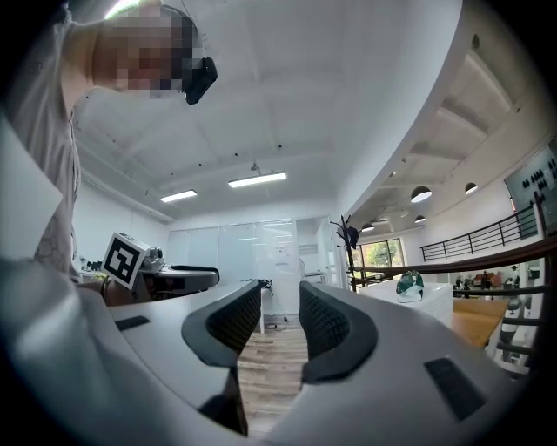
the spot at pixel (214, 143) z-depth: 2.4m
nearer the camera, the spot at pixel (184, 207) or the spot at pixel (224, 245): The spot at pixel (224, 245)
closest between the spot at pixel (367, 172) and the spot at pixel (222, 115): The spot at pixel (367, 172)
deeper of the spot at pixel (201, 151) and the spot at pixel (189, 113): The spot at pixel (201, 151)
